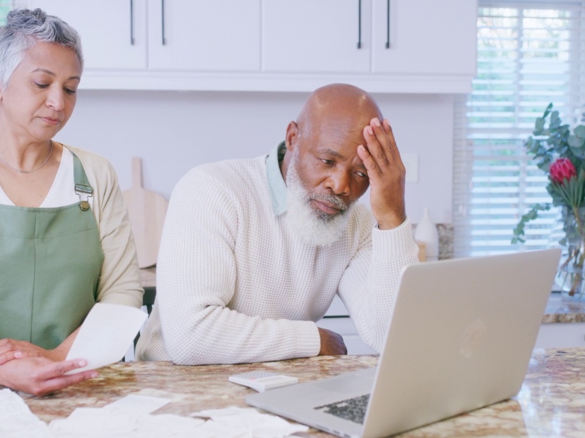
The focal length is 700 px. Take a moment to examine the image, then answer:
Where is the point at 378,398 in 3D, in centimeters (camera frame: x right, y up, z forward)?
(11, -22, 88)

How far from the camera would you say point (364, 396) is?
1074 millimetres

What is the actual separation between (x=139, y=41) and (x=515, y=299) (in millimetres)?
1912

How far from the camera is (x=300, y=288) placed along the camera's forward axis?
1.63m

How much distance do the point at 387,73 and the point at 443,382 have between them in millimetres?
1954

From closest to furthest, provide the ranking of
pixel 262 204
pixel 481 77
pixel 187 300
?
1. pixel 187 300
2. pixel 262 204
3. pixel 481 77

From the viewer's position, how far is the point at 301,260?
5.35ft

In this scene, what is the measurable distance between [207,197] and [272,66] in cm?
124

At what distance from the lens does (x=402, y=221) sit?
1.54 meters

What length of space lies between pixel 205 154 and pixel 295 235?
144 centimetres

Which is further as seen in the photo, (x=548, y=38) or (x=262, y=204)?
(x=548, y=38)

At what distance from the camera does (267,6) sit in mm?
2629

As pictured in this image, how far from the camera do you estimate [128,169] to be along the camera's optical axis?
2915 millimetres

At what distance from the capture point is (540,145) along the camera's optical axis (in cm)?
278

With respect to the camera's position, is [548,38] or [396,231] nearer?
[396,231]

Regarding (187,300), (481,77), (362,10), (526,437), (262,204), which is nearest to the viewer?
(526,437)

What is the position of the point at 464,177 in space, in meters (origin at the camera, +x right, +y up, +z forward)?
(0.78, 0.19, 3.22)

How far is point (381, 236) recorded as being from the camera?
4.96ft

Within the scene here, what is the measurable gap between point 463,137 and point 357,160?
5.97 feet

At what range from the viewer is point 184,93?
116 inches

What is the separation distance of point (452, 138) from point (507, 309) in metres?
2.20

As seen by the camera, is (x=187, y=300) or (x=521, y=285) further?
(x=187, y=300)

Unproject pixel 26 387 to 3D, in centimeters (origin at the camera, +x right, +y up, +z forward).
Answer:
(-42, -27, 110)
